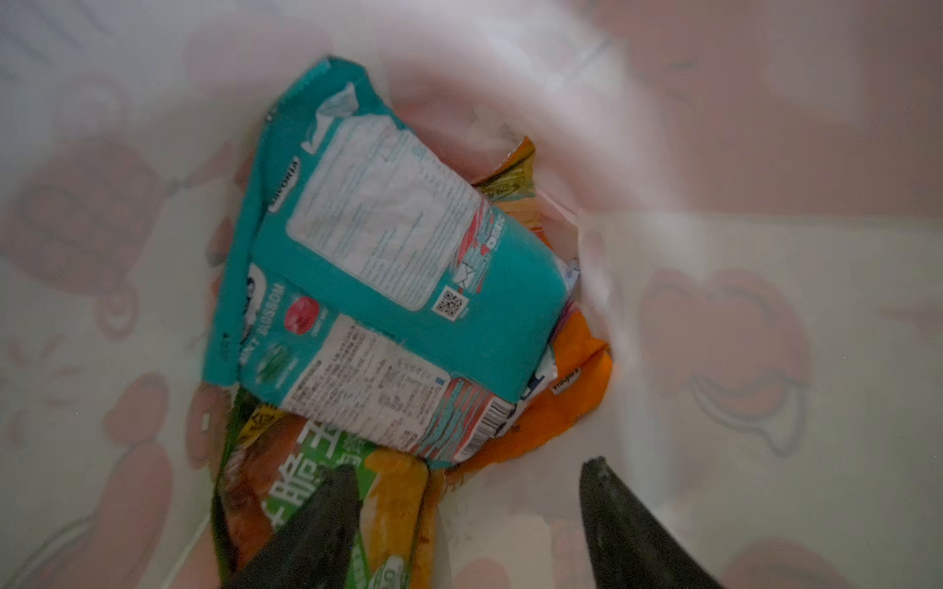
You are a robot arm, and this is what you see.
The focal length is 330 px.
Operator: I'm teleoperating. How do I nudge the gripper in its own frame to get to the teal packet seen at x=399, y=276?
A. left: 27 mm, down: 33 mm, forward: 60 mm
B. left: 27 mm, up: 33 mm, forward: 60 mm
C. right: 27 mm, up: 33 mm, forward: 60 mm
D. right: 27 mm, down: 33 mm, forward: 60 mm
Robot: B
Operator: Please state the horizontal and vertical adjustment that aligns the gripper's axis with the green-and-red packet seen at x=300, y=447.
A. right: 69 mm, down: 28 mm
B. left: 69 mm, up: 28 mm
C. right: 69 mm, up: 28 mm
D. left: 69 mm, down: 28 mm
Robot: D
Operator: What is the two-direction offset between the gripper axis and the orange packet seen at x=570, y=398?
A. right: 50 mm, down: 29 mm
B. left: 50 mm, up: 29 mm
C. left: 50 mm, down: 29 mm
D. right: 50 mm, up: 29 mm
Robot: A
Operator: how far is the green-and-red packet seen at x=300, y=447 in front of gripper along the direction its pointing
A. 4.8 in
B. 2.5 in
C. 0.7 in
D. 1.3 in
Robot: D
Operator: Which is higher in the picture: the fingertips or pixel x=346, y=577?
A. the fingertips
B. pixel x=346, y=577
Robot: A
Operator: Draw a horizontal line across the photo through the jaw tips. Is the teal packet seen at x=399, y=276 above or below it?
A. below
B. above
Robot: B
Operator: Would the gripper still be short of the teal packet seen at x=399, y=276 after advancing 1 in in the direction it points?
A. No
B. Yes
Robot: B
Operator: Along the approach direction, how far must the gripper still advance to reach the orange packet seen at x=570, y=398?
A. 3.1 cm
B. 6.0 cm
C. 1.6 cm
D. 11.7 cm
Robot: B
